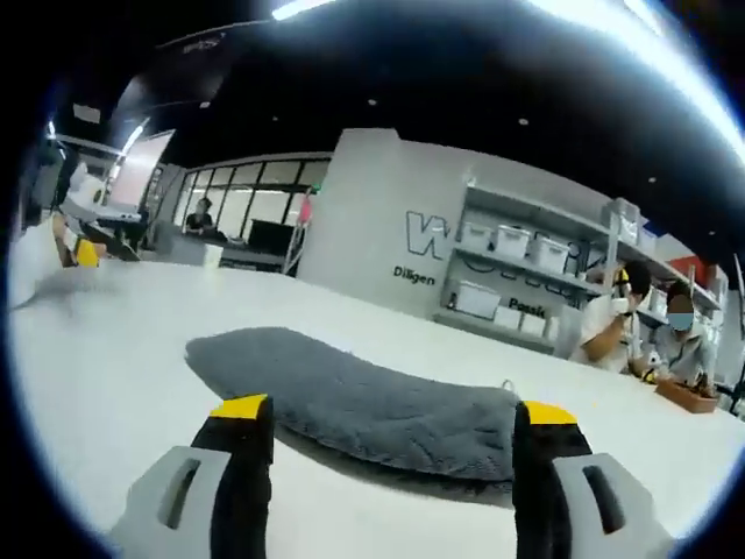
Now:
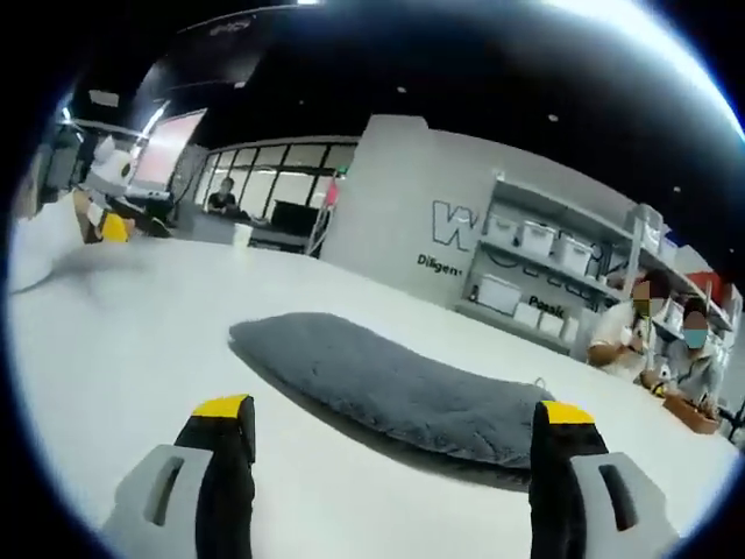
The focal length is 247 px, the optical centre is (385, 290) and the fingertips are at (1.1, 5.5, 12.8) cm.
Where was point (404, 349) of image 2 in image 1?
[354, 359]
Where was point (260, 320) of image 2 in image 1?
[215, 336]
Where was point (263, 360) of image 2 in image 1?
[216, 375]
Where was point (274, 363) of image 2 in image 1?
[225, 378]
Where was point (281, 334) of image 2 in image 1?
[233, 349]
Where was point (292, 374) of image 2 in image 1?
[241, 387]
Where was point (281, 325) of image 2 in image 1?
[234, 340]
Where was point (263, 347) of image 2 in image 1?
[216, 362]
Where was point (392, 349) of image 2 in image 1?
[341, 359]
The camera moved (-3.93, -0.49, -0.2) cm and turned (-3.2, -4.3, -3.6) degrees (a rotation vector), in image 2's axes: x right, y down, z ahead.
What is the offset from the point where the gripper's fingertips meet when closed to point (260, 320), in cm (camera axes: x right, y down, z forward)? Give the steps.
Match in image 1: (215, 336)
Lens distortion: too large to triangulate
Estimated depth: about 25.8 cm
Right of the camera: about -14.5 cm
Down from the camera: about 3.5 cm
Offset = (right, down, depth) - fingertips = (-14.5, 3.5, 25.8) - (1.1, 5.5, 12.8) = (-15.6, -2.0, 13.0) cm
Between the fingers? no
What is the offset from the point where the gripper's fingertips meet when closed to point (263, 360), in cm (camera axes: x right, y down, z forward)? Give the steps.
Match in image 1: (216, 375)
Lens distortion: too large to triangulate
Estimated depth: about 20.3 cm
Right of the camera: about -11.3 cm
Down from the camera: about 6.5 cm
Offset = (right, down, depth) - fingertips = (-11.3, 6.5, 20.3) - (1.1, 5.5, 12.8) = (-12.4, 1.0, 7.5) cm
Between the fingers? no
